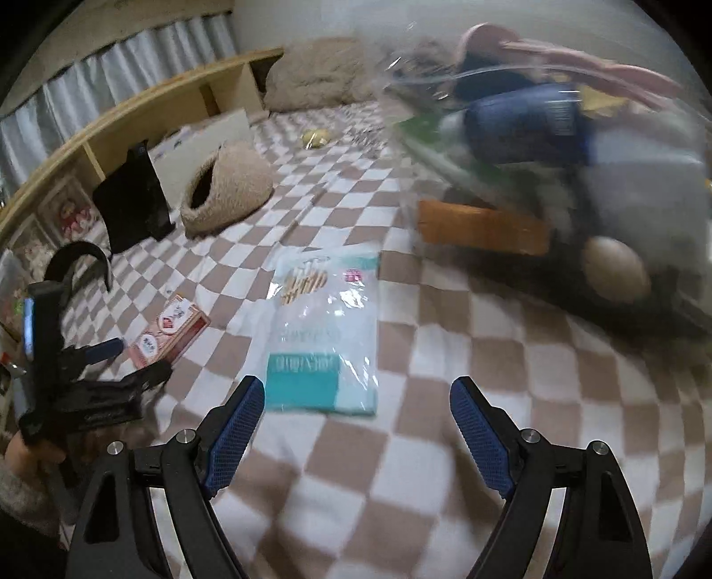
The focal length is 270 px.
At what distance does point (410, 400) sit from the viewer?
14.4 centimetres

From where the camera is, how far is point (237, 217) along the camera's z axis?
0.33 meters

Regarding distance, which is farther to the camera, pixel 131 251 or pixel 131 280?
pixel 131 251

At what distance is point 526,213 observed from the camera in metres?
0.14

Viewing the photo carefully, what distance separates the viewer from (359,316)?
190 millimetres

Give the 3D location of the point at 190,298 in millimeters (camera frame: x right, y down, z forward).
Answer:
(-174, -7, 243)

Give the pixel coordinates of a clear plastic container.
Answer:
[556, 147]

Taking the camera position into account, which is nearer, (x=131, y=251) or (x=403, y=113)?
(x=403, y=113)

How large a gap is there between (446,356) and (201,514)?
147 mm

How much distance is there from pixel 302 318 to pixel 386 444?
0.11 metres

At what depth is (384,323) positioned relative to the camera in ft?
0.60

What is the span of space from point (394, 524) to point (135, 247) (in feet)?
1.79

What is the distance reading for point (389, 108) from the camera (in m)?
0.14

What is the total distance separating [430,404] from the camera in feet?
0.46

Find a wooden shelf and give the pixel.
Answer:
[147, 116]

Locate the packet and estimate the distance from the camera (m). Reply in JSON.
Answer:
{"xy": [323, 330], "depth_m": 0.188}

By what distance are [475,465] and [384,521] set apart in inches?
2.09

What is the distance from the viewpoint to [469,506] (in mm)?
99

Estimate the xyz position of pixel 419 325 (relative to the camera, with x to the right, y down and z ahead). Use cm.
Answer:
(3.9, 1.4, 17.6)

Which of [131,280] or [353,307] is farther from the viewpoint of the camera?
[131,280]
